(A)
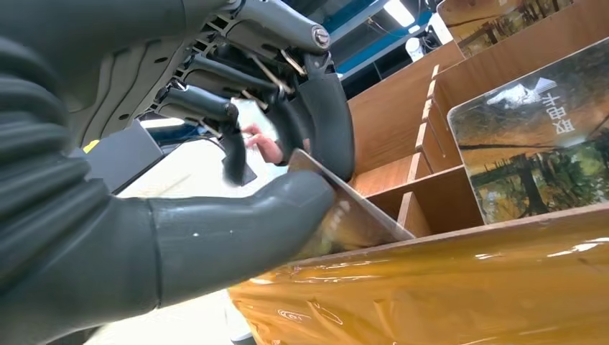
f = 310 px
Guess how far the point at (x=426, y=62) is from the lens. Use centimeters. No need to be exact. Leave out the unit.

18

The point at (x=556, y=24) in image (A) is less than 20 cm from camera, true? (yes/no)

yes

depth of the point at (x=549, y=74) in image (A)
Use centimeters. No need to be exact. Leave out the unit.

7

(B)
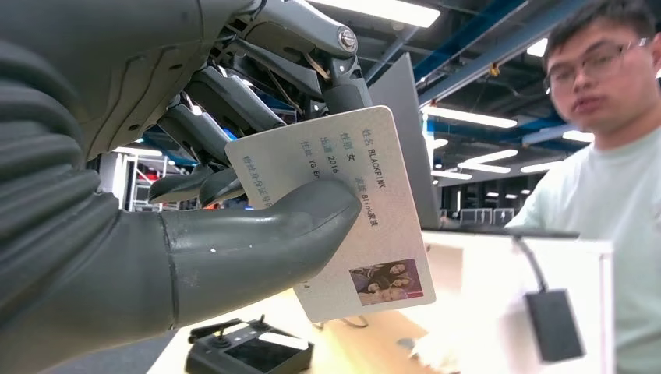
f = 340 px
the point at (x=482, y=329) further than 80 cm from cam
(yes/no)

no

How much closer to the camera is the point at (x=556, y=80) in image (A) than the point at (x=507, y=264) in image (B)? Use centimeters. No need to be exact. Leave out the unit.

28

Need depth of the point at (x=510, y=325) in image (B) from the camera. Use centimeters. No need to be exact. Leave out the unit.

35

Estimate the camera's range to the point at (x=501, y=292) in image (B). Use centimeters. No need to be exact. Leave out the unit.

35

